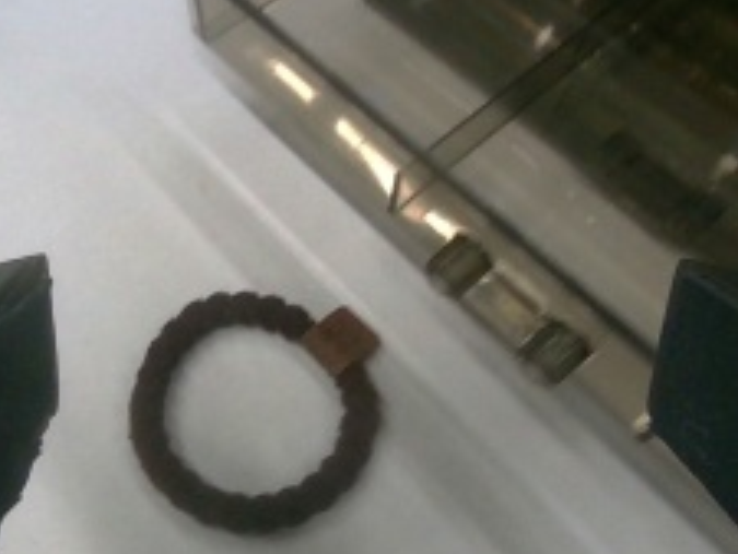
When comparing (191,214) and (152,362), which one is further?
(191,214)

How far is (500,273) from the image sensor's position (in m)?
0.15

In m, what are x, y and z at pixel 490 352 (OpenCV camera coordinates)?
(0.031, 0.020, 0.192)

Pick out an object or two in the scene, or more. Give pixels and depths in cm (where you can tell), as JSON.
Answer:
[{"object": "small brown tag", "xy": [342, 339], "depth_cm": 18.2}, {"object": "dark braided ring", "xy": [152, 437]}]

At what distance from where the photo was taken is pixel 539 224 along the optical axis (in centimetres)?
21.5

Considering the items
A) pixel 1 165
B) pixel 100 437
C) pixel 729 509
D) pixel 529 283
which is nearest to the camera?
pixel 729 509

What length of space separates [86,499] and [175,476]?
2.2cm

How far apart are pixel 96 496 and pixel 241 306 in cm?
5.7

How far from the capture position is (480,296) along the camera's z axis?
0.488 ft

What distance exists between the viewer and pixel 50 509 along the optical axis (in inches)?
6.16

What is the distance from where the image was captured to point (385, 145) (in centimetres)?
15.1

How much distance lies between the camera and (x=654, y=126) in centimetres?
19.8

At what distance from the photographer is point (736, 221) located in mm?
196

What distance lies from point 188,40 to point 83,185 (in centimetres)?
6.5

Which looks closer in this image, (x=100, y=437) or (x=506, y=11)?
(x=100, y=437)

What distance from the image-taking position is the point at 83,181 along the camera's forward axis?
0.652 ft

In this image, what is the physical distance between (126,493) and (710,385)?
12.6cm

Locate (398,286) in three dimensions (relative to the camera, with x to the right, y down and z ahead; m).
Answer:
(0.007, 0.003, 0.198)
